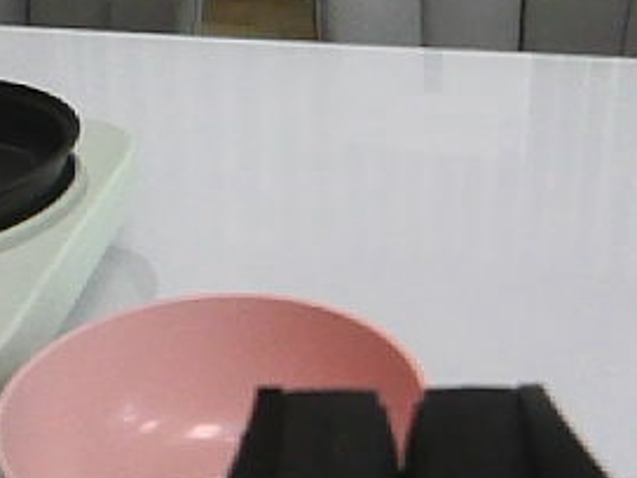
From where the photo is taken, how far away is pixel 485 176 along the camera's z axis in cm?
67.6

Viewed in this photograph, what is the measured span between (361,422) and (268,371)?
31.4 centimetres

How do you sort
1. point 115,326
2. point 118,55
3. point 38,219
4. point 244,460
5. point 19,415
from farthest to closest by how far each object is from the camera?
point 118,55, point 38,219, point 115,326, point 19,415, point 244,460

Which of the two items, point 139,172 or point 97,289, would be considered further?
point 139,172

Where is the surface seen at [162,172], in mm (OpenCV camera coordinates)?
(-90, -39, 676)

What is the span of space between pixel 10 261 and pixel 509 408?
0.364 metres

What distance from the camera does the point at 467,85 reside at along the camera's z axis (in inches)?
32.60

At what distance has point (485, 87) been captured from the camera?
2.702 ft

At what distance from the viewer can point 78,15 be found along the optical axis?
138.0 cm

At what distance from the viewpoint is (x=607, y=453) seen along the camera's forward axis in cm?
43.7

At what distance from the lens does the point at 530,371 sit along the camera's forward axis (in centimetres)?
49.2

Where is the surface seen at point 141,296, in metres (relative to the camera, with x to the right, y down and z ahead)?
(-0.082, 0.026, 0.545)

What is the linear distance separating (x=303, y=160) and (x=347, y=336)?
0.296 metres

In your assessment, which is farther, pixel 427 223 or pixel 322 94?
pixel 322 94

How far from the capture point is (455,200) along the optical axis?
649 mm

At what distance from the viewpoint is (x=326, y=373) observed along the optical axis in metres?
0.413

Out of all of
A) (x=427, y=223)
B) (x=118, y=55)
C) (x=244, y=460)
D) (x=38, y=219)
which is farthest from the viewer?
(x=118, y=55)

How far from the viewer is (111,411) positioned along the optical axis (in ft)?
1.310

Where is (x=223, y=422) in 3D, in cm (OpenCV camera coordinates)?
(-3.3, 6.5, 41.6)

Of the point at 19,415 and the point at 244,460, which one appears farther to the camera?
the point at 19,415

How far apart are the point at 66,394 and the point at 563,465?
0.308m

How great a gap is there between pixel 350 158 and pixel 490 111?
5.22 inches
